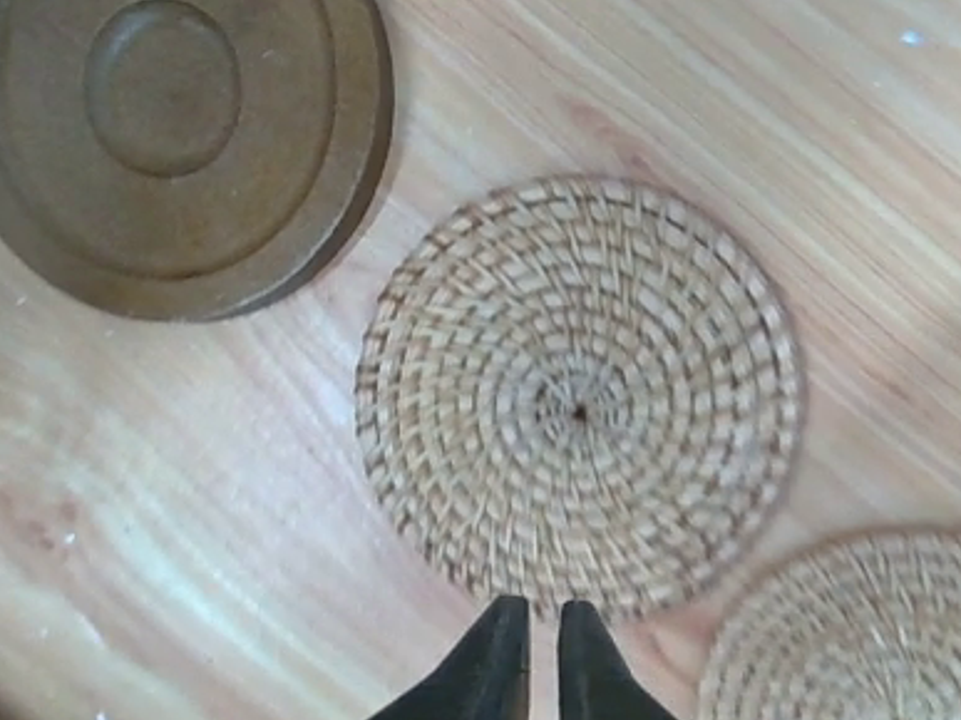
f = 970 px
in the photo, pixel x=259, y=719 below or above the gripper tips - below
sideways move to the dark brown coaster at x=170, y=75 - 9cm to the left
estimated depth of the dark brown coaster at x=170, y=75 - 23cm
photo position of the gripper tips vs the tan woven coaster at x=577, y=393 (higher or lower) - lower
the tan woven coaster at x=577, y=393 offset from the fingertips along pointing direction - 9cm
